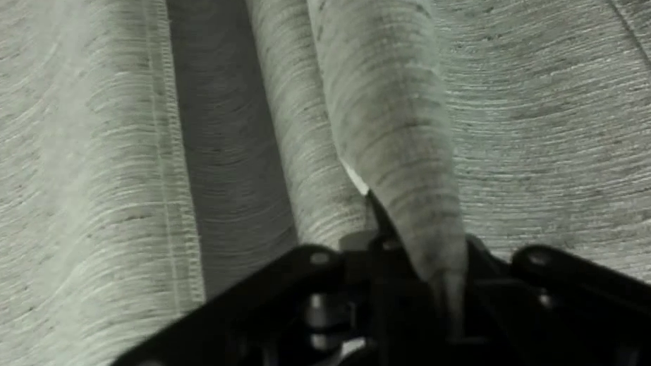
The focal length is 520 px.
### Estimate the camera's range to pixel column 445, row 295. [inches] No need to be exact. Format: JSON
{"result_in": 5}

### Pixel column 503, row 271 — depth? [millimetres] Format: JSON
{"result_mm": 122}

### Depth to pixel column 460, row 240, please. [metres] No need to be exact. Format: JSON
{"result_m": 0.13}

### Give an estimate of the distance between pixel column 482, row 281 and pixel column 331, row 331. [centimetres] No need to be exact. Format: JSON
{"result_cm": 4}

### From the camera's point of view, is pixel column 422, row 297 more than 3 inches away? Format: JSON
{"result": true}

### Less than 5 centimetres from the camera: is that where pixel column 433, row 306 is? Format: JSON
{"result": false}

